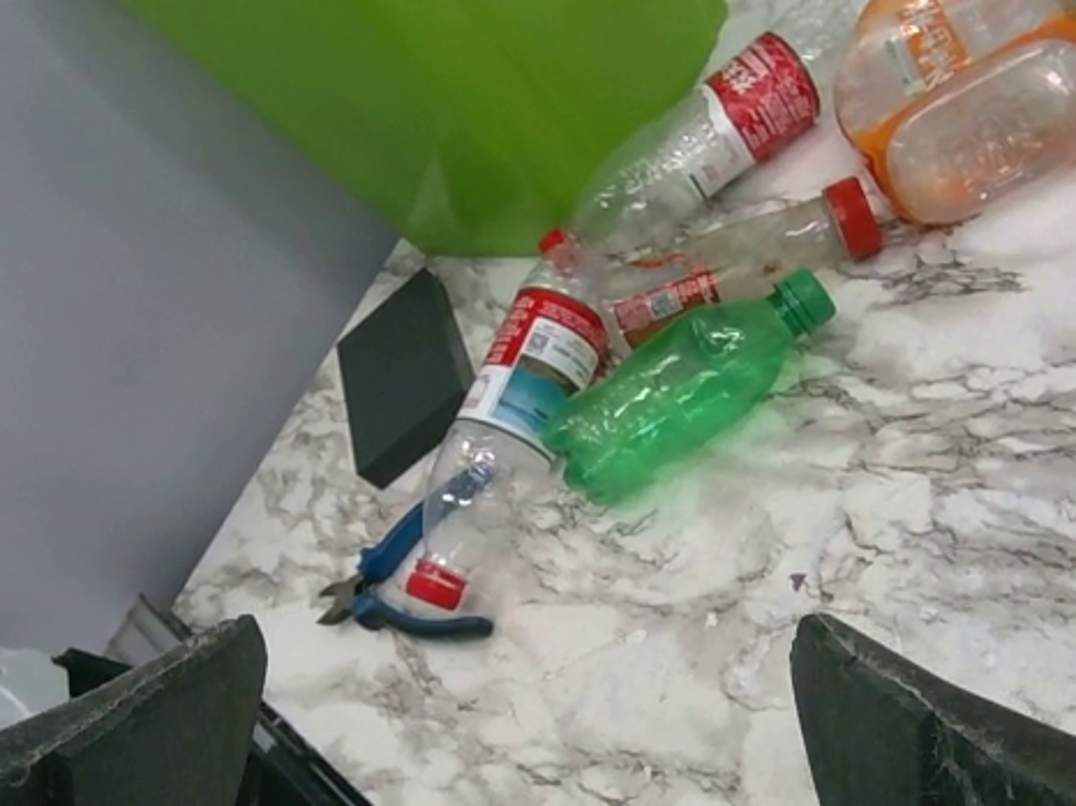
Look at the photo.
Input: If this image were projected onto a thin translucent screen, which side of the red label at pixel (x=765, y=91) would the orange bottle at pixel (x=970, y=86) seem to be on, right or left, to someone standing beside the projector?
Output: right
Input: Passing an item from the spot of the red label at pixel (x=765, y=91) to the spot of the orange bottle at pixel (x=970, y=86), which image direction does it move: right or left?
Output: right
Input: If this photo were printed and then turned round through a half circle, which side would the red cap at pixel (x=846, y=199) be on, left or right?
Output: left
